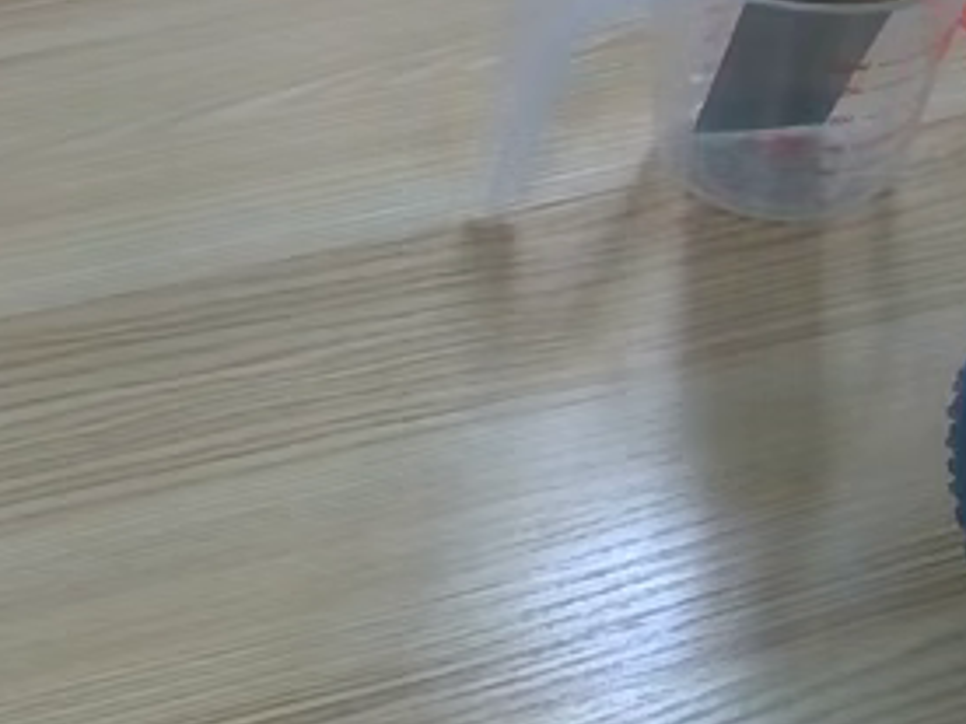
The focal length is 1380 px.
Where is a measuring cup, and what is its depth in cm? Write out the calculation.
Location: (799, 141)
Edges: (517, 23), (951, 33)
Size in the image = sqrt((951 - 517)^2 + (33 - 23)^2) = 434 px
True size: about 11.5 cm
Depth = focal length * true size / size in the image = 1380 * 11.5 / 434 = 36.6 cm
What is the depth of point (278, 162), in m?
0.45
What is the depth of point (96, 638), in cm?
33.2
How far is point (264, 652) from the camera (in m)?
0.33
